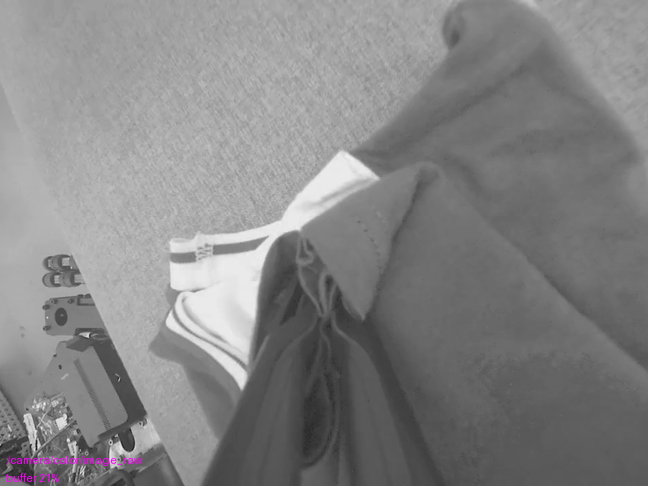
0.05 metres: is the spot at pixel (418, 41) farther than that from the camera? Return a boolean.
True
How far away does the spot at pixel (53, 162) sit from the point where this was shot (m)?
The spot at pixel (53, 162) sits about 0.182 metres away.
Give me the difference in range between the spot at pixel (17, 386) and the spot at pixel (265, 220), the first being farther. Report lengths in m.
It's 0.798 metres farther away.
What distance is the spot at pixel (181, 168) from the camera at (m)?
The spot at pixel (181, 168) sits about 0.147 metres away.
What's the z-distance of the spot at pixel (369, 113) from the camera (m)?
About 0.119 metres from the camera.
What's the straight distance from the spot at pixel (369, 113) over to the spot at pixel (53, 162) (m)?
Estimated: 0.183 metres.
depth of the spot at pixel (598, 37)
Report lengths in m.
0.100 metres.
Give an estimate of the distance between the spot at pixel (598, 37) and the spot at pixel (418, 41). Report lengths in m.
Somewhere around 0.053 metres.
